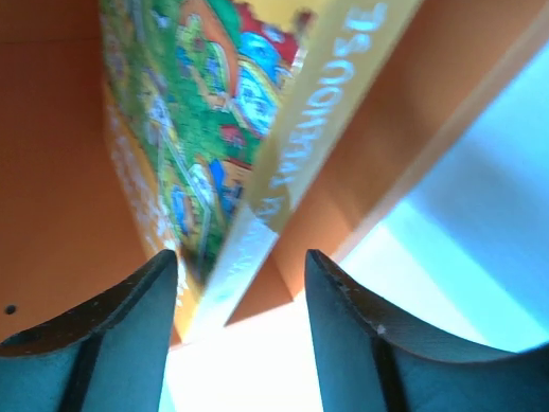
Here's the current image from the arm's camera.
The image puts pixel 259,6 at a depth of 8.5 centimeters.
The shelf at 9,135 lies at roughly 22.2 centimeters from the camera.
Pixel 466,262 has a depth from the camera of 13.5 centimeters.
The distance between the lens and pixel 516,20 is 10.0 centimeters.
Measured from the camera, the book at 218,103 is 10.9 centimeters away.
